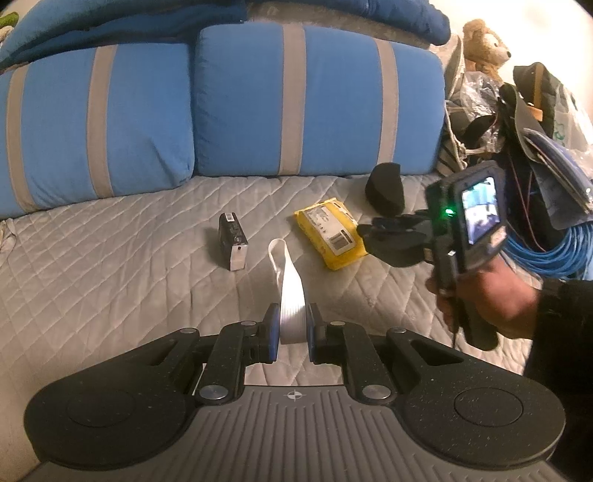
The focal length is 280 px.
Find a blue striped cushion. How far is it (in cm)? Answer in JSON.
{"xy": [254, 112], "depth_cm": 47.2}
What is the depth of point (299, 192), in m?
0.54
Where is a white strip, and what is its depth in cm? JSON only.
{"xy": [293, 322], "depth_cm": 13.9}
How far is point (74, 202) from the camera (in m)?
0.44
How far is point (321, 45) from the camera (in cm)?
44.0
